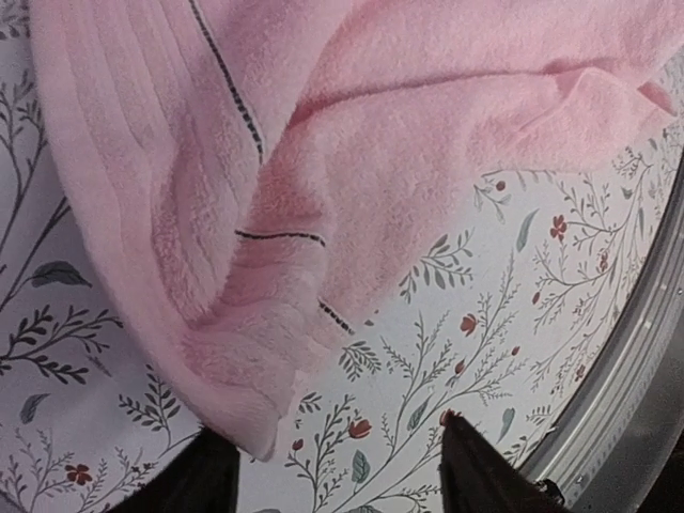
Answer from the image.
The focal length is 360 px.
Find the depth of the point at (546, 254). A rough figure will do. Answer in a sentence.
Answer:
The z-distance from the camera to the point at (546, 254) is 21 cm.
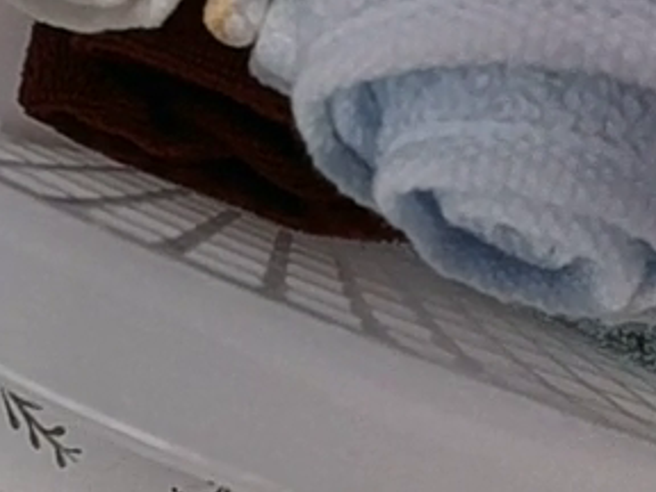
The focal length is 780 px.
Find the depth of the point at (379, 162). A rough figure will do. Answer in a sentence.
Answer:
The z-distance from the camera to the point at (379, 162) is 7 cm.
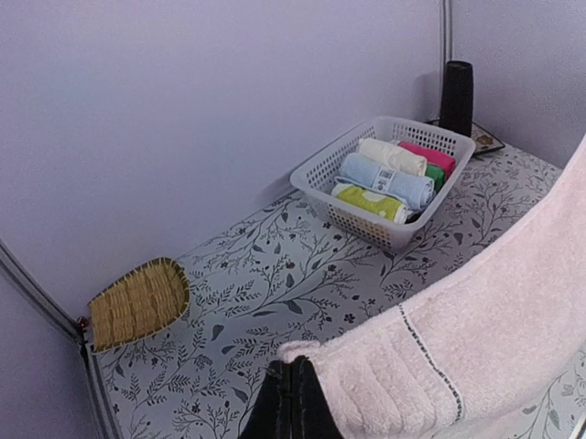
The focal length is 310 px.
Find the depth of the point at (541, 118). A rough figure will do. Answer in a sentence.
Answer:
The z-distance from the camera to the point at (541, 118) is 64 cm.
